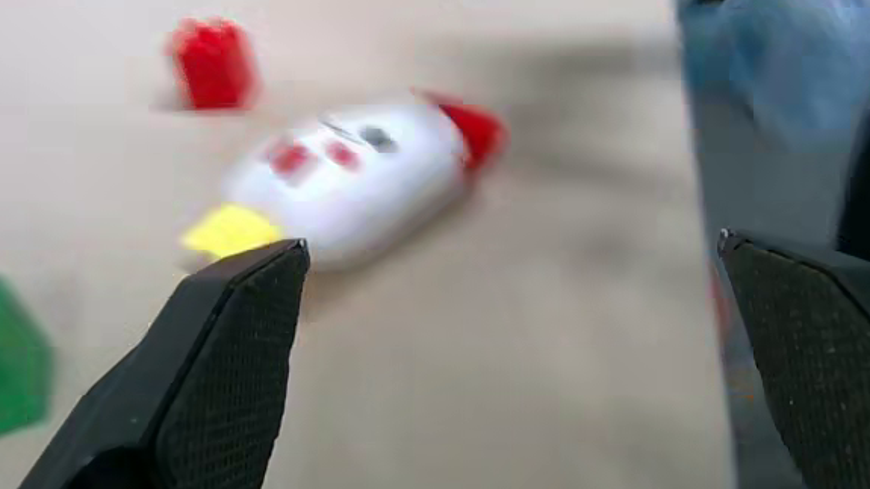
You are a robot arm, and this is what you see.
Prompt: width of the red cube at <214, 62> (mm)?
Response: 43 millimetres

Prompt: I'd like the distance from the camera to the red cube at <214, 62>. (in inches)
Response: 12.1 inches

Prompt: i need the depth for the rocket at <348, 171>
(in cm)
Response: 21.2 centimetres

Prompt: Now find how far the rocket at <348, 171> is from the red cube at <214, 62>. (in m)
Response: 0.145 metres

